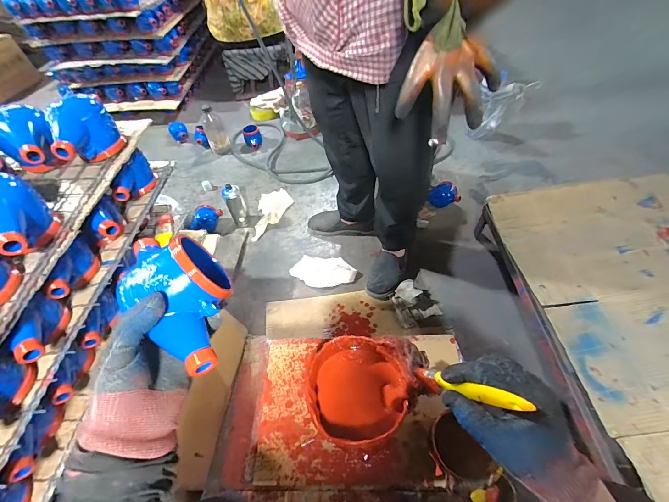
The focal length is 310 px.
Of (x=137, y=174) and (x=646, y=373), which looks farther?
(x=646, y=373)

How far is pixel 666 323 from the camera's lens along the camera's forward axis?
0.745 m

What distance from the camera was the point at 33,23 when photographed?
1516 millimetres

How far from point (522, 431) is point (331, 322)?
693mm

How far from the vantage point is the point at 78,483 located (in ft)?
0.749

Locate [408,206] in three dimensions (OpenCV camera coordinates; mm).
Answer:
(193, -116, 808)

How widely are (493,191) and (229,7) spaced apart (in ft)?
5.059

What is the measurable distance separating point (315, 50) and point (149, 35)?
1531 millimetres

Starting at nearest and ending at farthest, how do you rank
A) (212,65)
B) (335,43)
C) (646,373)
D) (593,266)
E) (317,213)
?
(335,43)
(646,373)
(593,266)
(317,213)
(212,65)

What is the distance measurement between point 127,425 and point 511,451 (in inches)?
12.57

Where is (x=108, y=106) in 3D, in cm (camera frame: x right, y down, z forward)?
(-124.2, -79.5, 170.9)

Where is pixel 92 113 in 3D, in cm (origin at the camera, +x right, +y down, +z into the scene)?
(-38.0, -21.7, 48.8)

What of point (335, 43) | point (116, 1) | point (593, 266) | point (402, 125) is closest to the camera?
point (335, 43)

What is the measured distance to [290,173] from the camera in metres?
1.415

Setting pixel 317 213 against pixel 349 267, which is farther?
pixel 317 213

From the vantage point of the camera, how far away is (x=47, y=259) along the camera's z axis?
1.317 ft

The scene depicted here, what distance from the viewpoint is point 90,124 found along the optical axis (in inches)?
19.08

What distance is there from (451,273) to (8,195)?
1.065m

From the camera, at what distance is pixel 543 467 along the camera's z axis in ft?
0.842

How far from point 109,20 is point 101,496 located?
1.989 metres

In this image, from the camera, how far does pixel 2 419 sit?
1.219 ft

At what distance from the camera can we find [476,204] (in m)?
1.227

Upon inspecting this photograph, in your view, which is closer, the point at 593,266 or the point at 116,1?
the point at 593,266
